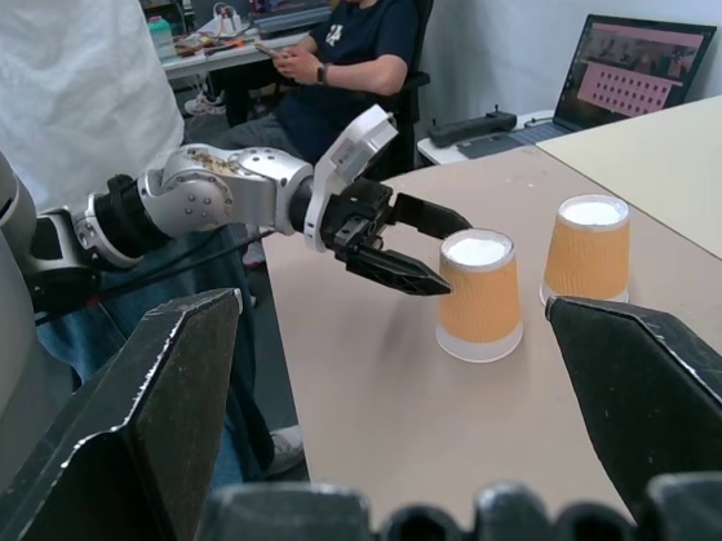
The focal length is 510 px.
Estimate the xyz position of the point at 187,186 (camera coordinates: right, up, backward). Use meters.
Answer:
(-0.132, 0.064, -0.389)

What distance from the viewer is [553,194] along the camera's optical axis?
0.60 metres

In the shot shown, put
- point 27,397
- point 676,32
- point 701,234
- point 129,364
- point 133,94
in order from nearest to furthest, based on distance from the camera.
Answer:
point 129,364 → point 27,397 → point 701,234 → point 133,94 → point 676,32

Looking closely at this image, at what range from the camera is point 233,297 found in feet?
0.34

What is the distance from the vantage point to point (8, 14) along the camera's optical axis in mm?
566

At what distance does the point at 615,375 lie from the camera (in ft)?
0.27

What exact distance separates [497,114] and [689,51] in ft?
1.33

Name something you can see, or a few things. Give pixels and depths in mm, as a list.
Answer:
- seated person (341, 47): 1427 mm

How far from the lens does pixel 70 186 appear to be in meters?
0.66

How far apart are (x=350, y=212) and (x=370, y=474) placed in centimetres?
18.0

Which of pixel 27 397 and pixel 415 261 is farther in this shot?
pixel 415 261

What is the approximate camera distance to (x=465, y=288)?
369 millimetres

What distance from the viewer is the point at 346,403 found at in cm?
37.6

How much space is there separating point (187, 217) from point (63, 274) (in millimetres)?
101

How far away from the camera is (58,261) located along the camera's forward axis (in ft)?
1.26

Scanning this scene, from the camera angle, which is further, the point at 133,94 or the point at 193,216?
the point at 133,94

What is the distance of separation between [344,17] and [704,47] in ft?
3.05

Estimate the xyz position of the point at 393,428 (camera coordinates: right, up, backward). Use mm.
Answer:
(22, -108, -351)
